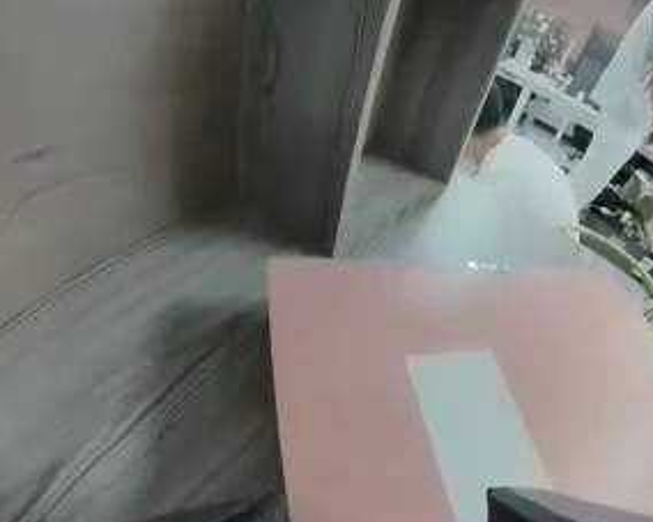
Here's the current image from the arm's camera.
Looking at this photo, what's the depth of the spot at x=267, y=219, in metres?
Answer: 0.344 metres.
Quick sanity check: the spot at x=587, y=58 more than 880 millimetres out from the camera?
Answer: Yes.
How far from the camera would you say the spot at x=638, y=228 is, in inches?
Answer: 63.9 inches.
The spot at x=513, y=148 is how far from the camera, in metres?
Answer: 1.024 metres.
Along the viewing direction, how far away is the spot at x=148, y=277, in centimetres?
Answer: 26.8 centimetres.
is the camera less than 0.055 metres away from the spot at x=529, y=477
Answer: No.
